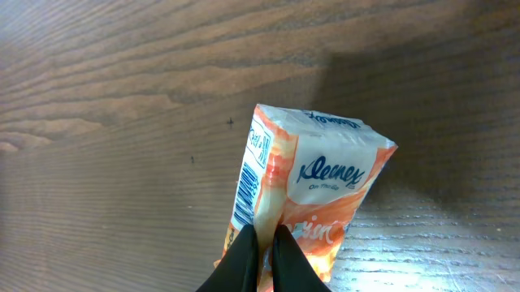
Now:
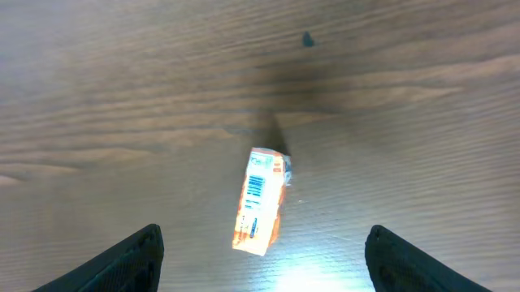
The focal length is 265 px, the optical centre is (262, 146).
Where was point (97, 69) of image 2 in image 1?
[56, 25]
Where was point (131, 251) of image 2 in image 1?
on the gripper
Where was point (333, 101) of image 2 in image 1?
[312, 42]
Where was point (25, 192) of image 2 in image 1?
[22, 161]
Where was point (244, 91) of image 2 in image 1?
[188, 37]
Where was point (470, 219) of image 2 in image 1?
out of view
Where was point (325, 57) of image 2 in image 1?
out of view
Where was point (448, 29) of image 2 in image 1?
out of view
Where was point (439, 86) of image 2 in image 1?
out of view
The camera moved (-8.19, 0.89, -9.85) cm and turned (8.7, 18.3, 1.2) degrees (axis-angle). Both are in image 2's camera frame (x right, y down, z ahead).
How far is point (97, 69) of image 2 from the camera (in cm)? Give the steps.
In image 1: (56, 25)
Lens distortion: small
Corrected for the turn = (56, 25) rotated by (-8.7, -18.3, -1.2) degrees = (-111, 41)
Parallax in x = -111 - 97 = -208 px
Pixels from centre = -111 - 262 = -373 px
Depth = (focal length * move right - pixels from centre * move ahead) / parallax = (265 * (-8.19) - (-373) * (-9.85)) / (-208) = (-2170.35 - 3674.05) / (-208) = -5844.4 / (-208) = 28.1 cm
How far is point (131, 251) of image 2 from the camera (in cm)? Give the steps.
In image 1: it moves with the camera, so can't triangulate
Estimated depth ≈ 7.8 cm
